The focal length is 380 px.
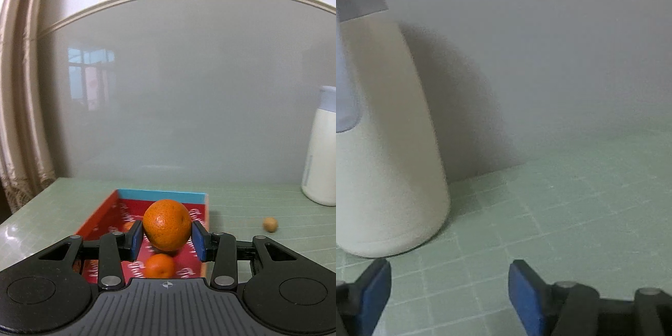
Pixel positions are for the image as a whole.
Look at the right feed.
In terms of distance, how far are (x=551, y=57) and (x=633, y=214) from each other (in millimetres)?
203

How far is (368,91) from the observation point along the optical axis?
268 millimetres

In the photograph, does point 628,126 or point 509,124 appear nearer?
point 509,124

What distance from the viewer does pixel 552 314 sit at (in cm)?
9.3

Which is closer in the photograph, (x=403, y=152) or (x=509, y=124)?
(x=403, y=152)

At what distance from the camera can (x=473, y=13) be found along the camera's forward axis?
391 mm

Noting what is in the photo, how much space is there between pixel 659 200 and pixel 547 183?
12.3 centimetres

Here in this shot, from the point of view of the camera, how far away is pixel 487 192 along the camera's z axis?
408 mm

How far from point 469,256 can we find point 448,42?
0.226 meters

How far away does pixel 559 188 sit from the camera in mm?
396

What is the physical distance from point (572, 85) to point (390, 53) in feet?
0.803

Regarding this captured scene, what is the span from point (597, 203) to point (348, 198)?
23.0 centimetres

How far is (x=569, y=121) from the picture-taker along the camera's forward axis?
47.0 cm

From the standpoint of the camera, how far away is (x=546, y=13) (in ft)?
1.353

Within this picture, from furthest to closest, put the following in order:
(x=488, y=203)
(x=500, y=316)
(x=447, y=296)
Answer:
(x=488, y=203), (x=447, y=296), (x=500, y=316)

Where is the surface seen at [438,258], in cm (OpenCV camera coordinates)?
(-5.5, 7.8, 32.1)

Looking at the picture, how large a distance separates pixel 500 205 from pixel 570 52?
201 mm

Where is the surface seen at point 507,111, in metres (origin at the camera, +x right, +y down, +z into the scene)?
(0.005, -0.066, 0.443)

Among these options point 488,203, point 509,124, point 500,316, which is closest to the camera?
point 500,316

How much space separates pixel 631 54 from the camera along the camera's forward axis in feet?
1.507

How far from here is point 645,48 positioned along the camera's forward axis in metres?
0.463

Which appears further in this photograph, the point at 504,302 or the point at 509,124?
the point at 509,124

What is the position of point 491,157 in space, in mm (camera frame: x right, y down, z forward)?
(-16, -13, 458)
